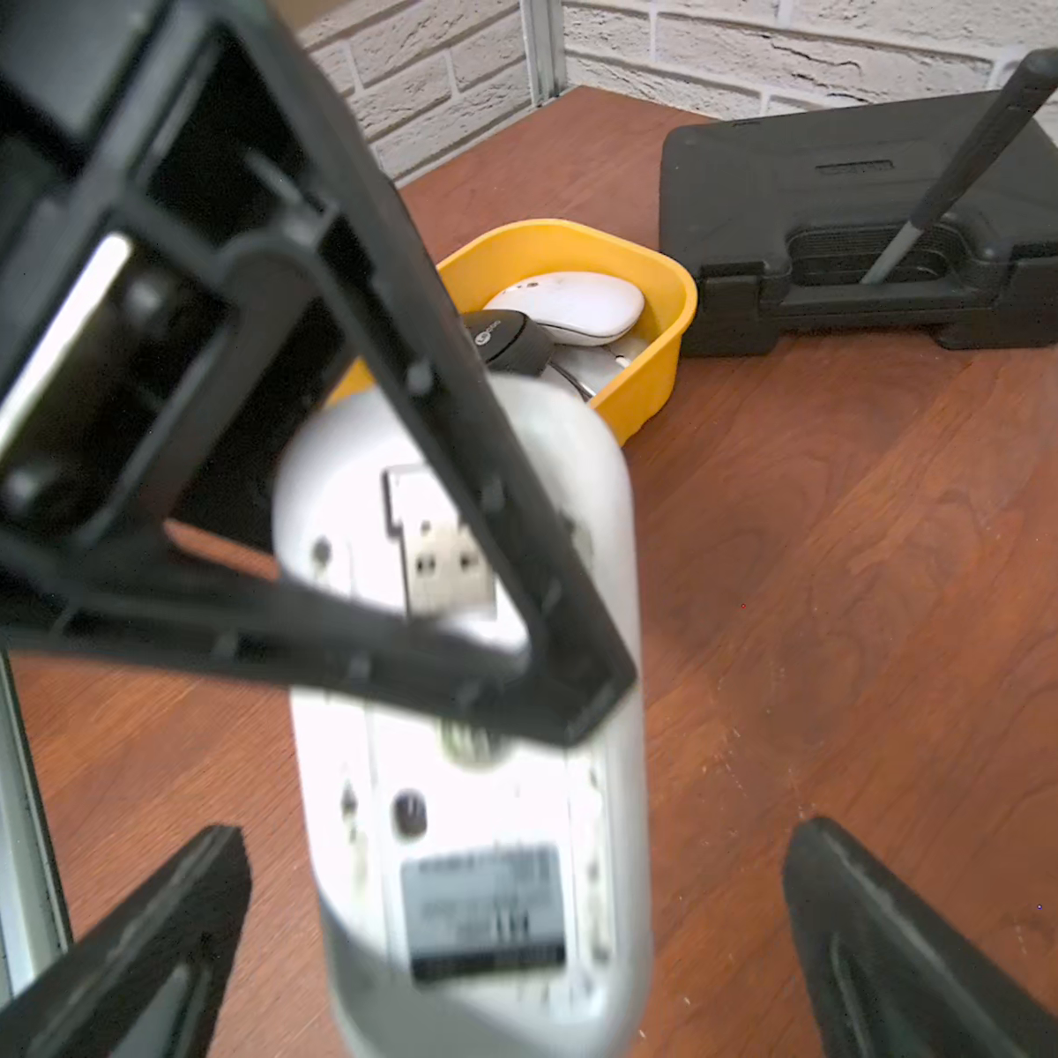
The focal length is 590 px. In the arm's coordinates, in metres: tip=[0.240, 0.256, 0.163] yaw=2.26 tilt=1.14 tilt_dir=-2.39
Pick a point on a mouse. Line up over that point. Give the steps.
Mouse: at (481, 824)
Going straight down, the gripper lands at: (524, 859)
Offset right in the image ≈ -0.004 m
Offset up in the image ≈ 0.001 m
Image right, in the arm's axes = (cos(yaw), sin(yaw)) = (cos(2.26), sin(2.26)) = (-0.636, 0.772)
Image up, in the arm's axes = (-sin(yaw), cos(yaw)) = (-0.772, -0.636)
Move = offset right × image right + offset up × image up = -0.004 × (-0.636, 0.772) + 0.001 × (-0.772, -0.636) = (0.002, -0.004) m
Goal = tip + move = (0.240, 0.256) + (0.002, -0.004) = (0.242, 0.252) m
Distance to move = √(0.002² + (-0.004)²) = 0.004 m
Already lined up (within 0.02 m)? 0.004 < 0.02, so yes
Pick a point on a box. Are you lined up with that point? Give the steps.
Box: at (655, 365)
Going straight down, the gripper lands at: (524, 859)
Offset right in the image ≈ 0.055 m
Offset up in the image ≈ 0.238 m
Image right, in the arm's axes = (cos(yaw), sin(yaw)) = (cos(2.26), sin(2.26)) = (-0.636, 0.772)
Image up, in the arm's axes = (-sin(yaw), cos(yaw)) = (-0.772, -0.636)
Move = offset right × image right + offset up × image up = 0.055 × (-0.636, 0.772) + 0.238 × (-0.772, -0.636) = (-0.219, -0.109) m
Goal = tip + move = (0.240, 0.256) + (-0.219, -0.109) = (0.021, 0.147) m
Distance to move = √((-0.219)² + (-0.109)²) = 0.245 m
Lined up (within 0.02 m)? 0.245 ≥ 0.02, so no
